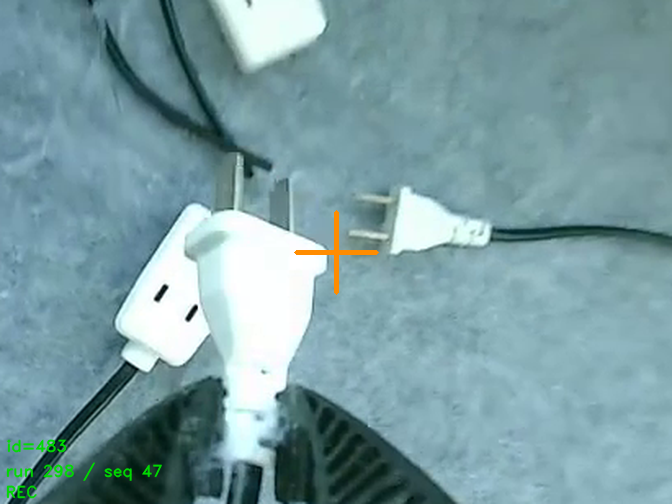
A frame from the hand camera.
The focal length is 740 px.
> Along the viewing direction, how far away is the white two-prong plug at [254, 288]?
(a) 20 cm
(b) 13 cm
(b)
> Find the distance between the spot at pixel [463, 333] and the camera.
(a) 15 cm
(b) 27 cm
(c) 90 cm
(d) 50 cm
(b)
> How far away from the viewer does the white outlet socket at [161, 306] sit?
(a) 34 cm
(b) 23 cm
(b)
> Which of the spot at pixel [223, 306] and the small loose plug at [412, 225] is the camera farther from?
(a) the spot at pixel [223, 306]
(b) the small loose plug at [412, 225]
(b)
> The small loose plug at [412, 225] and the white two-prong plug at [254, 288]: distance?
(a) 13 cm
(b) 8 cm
(a)
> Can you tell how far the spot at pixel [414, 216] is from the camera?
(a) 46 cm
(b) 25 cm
(b)
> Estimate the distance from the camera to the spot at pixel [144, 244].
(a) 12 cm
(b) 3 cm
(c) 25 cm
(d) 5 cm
(c)
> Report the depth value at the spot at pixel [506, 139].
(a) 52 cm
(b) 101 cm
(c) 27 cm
(c)
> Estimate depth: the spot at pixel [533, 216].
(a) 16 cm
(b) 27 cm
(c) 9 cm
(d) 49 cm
(b)
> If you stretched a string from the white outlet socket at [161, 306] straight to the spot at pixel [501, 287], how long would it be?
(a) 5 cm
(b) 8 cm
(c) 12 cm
(c)
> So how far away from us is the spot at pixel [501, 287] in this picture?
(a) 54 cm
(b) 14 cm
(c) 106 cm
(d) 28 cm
(d)
